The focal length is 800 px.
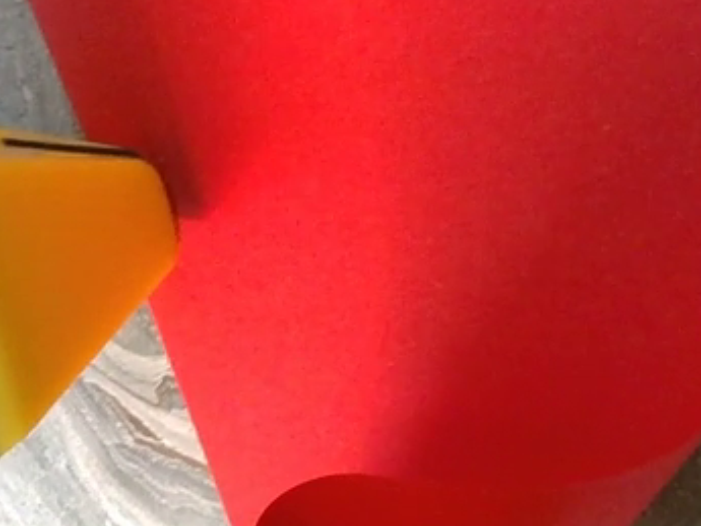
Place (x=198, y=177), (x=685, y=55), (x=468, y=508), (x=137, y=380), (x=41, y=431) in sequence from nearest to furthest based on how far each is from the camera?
(x=685, y=55) < (x=468, y=508) < (x=198, y=177) < (x=137, y=380) < (x=41, y=431)

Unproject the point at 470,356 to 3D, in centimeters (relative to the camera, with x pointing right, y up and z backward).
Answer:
(1.3, -1.0, -9.0)

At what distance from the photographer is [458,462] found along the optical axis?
0.095 metres

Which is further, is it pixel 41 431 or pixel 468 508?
pixel 41 431

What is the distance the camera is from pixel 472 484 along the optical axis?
9.2cm

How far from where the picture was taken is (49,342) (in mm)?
88

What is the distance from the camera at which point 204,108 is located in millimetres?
108

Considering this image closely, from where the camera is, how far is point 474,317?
3.48 inches

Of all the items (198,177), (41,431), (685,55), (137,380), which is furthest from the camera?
(41,431)

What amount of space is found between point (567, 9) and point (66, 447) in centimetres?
14.8

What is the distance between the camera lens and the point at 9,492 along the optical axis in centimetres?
21.3

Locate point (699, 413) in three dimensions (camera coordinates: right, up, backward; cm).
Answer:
(3.1, -1.4, -7.6)

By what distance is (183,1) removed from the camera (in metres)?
0.103

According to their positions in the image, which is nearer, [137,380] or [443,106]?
[443,106]

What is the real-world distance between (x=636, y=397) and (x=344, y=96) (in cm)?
4.4

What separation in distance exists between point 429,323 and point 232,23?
0.044 meters

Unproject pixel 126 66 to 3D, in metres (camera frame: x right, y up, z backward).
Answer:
(-0.033, 0.029, -0.116)

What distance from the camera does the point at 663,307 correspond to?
0.075 metres

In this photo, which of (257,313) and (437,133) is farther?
(257,313)

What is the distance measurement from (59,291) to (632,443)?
6.3 centimetres

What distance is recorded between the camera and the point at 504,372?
0.088m

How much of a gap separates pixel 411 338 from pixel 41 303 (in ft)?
0.142
